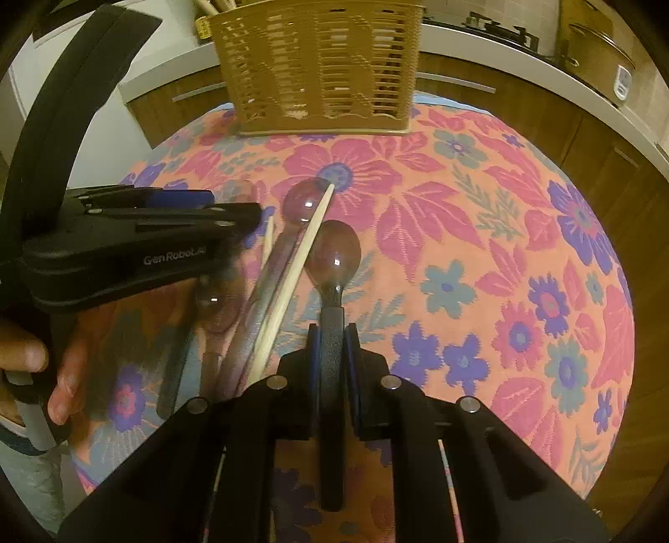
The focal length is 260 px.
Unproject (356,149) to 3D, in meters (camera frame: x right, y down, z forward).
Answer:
(0.020, -0.109, 0.210)

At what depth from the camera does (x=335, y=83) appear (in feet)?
0.594

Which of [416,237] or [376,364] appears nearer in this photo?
[376,364]

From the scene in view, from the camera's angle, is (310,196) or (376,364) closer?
(376,364)

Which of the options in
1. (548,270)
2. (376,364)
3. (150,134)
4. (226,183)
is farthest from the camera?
(150,134)

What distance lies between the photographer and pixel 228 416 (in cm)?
6.4

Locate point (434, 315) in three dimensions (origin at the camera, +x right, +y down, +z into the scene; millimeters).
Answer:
(55, 24, 132)

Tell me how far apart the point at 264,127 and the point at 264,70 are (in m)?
0.067

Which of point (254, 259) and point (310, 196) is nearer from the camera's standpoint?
point (254, 259)

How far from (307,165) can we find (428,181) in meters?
0.100

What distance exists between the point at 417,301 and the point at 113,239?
0.465ft

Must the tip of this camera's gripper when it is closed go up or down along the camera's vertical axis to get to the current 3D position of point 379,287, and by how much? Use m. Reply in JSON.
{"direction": "up", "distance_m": 0.028}

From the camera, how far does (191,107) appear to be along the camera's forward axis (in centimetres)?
40.1

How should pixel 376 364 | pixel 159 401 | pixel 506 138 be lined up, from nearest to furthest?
pixel 376 364 → pixel 159 401 → pixel 506 138

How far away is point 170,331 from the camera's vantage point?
0.135m

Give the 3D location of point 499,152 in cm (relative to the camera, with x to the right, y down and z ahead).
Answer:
(17.7, -12.7, 21.0)

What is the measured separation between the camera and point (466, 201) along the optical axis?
0.173 meters

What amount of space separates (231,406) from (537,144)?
621mm

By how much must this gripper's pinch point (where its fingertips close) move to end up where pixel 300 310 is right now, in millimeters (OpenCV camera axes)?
(-19, -16, 9)

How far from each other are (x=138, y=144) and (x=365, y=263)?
26.03 inches

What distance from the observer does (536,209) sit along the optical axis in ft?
0.550

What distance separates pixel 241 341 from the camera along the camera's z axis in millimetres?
129

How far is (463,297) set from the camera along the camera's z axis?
0.136 m

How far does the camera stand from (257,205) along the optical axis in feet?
0.524

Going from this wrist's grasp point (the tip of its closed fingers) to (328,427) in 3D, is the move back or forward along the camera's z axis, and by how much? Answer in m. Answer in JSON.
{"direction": "back", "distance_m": 0.035}

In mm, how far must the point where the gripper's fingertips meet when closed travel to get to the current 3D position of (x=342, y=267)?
42

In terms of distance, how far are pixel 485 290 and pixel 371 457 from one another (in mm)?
113
